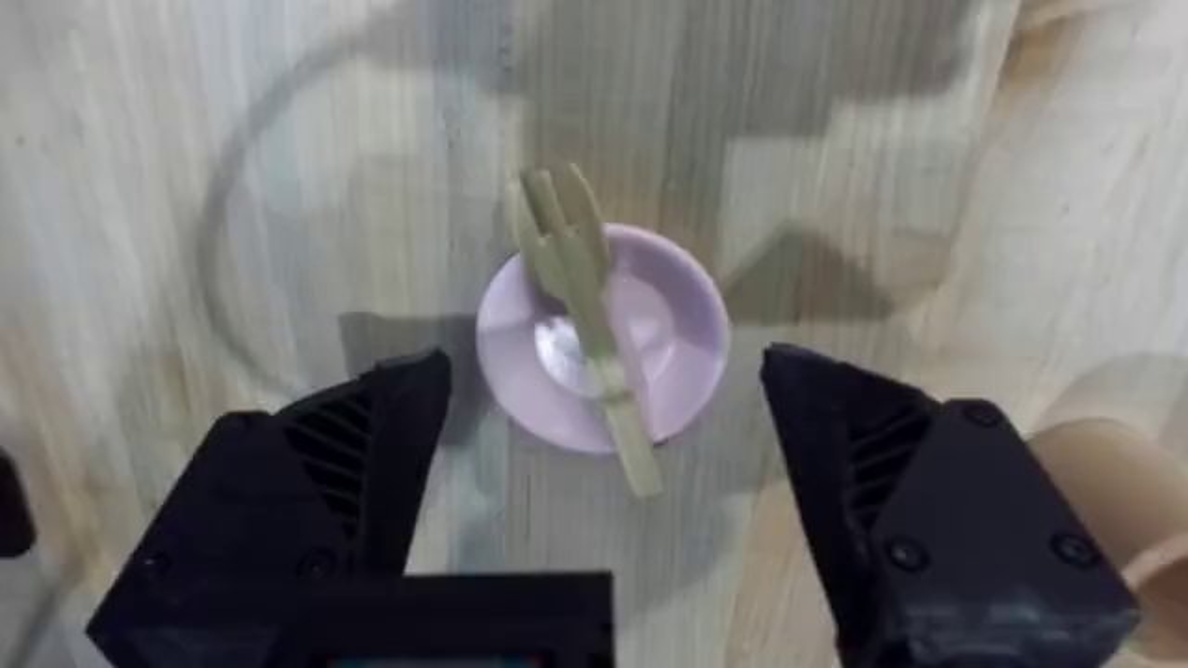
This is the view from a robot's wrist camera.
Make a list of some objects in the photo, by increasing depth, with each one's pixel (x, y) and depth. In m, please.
- wooden fork: [565, 247], 0.196 m
- beige cup: [1131, 492], 0.202 m
- pink bowl: [669, 320], 0.218 m

